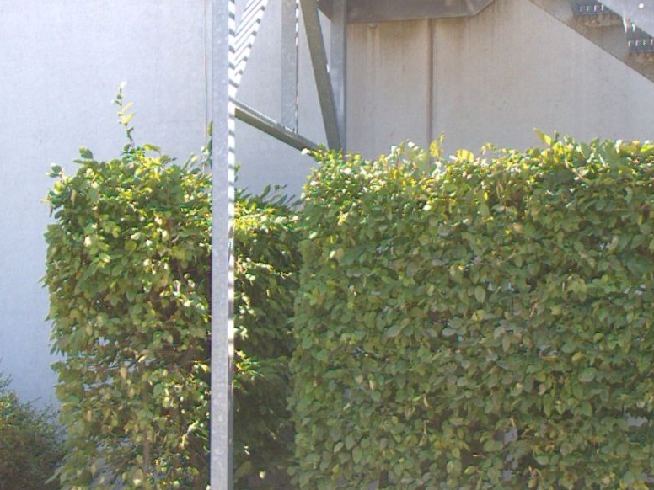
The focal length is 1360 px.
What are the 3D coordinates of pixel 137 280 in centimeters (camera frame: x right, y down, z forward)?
(-81, 15, 584)

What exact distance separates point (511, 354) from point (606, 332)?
15.0 inches

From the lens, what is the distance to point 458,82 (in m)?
7.87

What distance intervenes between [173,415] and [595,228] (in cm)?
193

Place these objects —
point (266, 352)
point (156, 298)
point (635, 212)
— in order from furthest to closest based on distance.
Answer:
point (266, 352) > point (156, 298) > point (635, 212)

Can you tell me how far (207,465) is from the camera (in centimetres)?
653

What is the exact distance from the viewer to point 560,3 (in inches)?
255

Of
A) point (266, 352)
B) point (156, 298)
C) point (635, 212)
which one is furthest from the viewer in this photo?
point (266, 352)

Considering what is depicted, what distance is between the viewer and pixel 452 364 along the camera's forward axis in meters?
5.41

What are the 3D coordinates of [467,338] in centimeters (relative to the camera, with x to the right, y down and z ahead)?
(56, 36, 546)

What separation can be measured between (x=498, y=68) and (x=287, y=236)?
78.6 inches

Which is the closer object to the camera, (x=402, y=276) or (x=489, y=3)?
(x=402, y=276)

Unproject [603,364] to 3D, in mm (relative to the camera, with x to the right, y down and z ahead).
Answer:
(1073, 444, 5263)

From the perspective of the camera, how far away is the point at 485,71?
781 centimetres

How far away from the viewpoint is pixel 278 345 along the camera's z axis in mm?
6684

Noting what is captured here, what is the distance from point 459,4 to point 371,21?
54 cm

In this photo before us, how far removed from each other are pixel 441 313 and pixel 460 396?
33cm

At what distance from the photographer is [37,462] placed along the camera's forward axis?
713 cm

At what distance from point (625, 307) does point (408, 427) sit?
0.97 meters

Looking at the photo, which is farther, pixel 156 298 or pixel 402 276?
pixel 156 298

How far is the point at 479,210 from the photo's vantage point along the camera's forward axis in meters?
5.45

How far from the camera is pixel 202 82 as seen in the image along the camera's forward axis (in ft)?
27.0

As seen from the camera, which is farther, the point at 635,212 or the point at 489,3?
the point at 489,3
